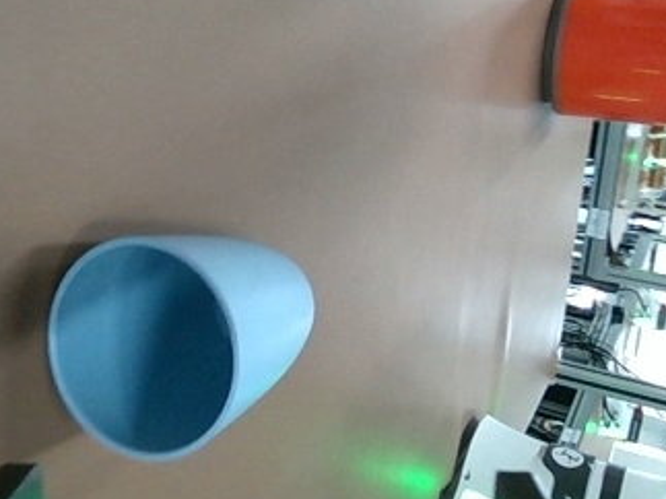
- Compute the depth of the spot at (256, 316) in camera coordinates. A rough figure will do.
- 0.30 m
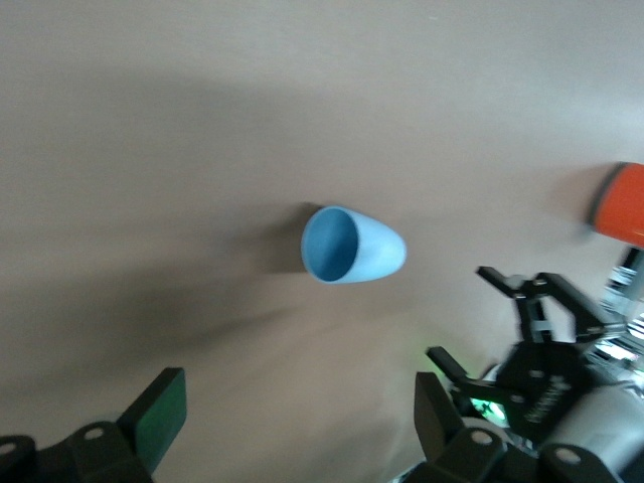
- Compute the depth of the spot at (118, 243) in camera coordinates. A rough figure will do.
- 0.31 m
